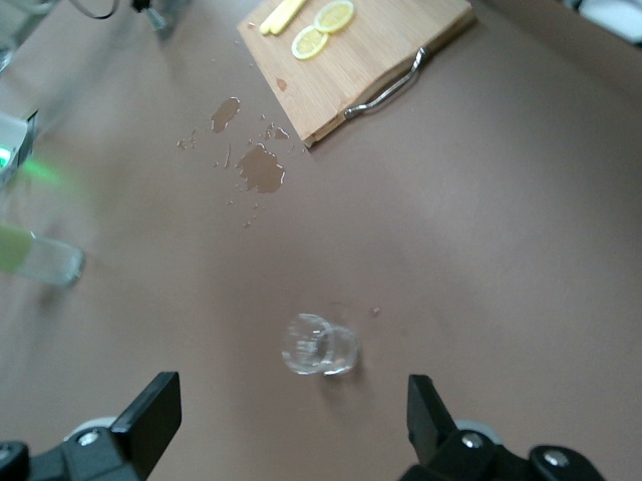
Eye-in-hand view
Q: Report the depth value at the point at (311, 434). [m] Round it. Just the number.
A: 0.36
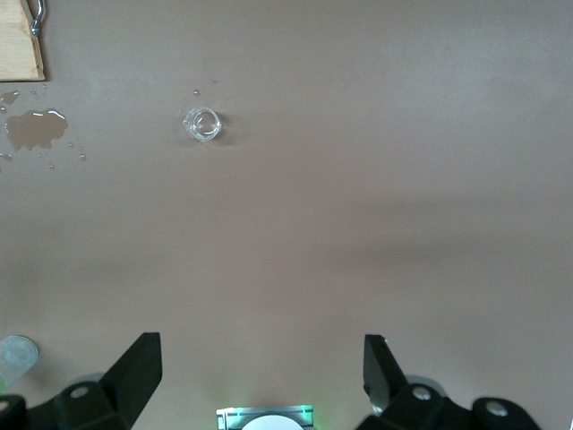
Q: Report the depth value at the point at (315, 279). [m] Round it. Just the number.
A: 0.64
